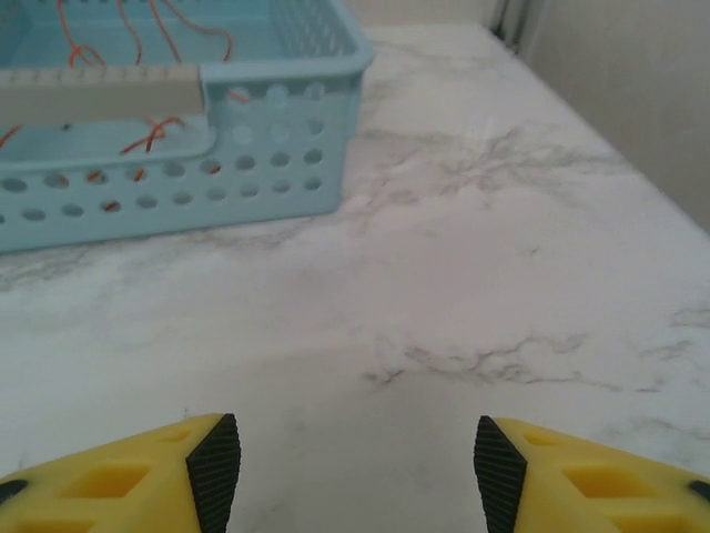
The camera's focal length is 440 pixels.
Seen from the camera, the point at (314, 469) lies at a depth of 5.7 inches.
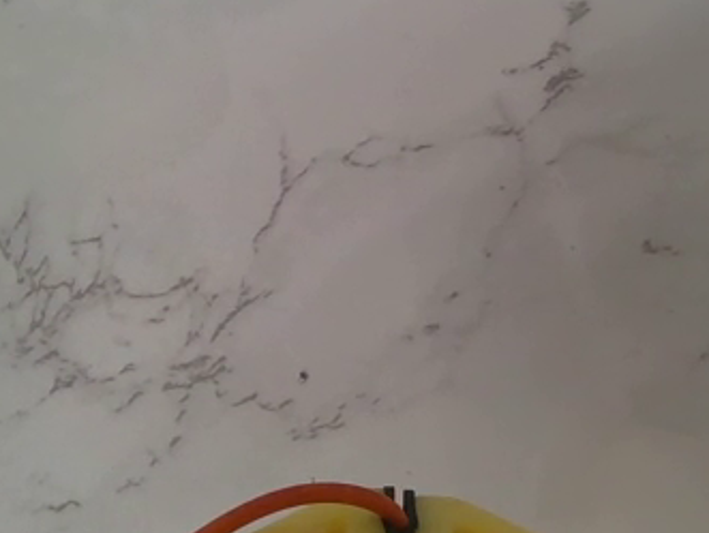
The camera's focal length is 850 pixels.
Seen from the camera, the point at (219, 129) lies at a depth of 5.9 inches.
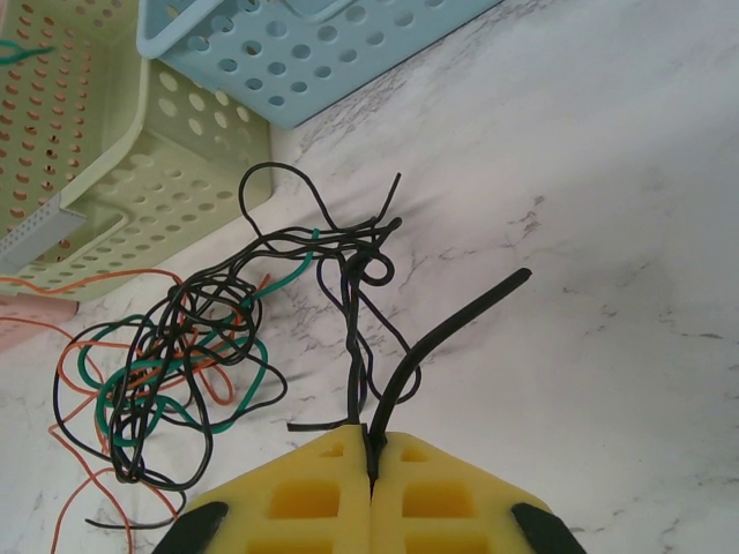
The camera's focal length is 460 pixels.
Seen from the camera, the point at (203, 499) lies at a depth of 2.6 inches.
